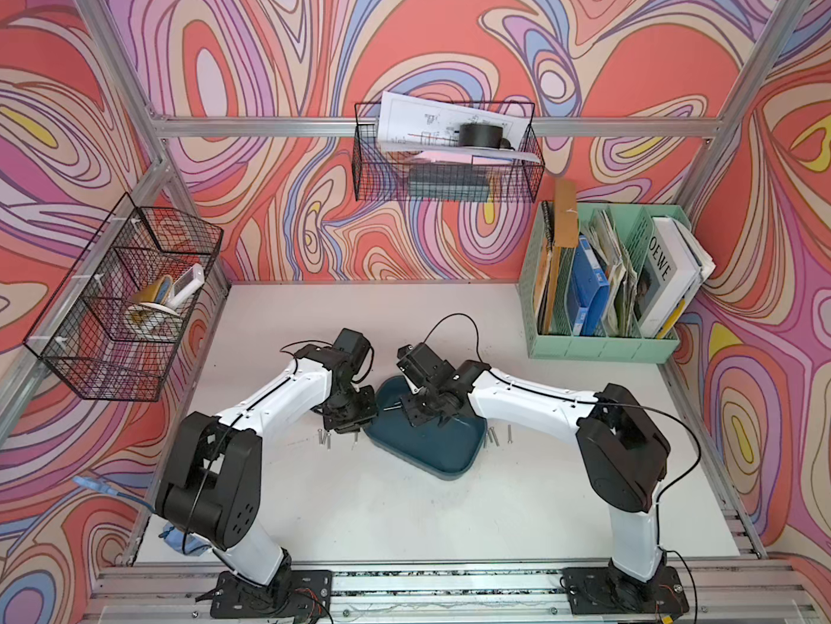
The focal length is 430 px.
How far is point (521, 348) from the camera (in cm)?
108.3
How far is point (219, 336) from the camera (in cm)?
112.1
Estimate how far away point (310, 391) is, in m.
0.595
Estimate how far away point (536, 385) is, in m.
0.597
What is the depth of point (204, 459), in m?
0.508
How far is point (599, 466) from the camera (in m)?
0.500
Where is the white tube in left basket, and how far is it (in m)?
(185, 286), 0.756 m
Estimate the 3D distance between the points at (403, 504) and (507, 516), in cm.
20.2
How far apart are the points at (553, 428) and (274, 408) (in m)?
0.348
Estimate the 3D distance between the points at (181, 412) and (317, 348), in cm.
56.0
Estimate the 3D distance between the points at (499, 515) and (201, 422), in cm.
59.9
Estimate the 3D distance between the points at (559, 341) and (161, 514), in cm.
83.6
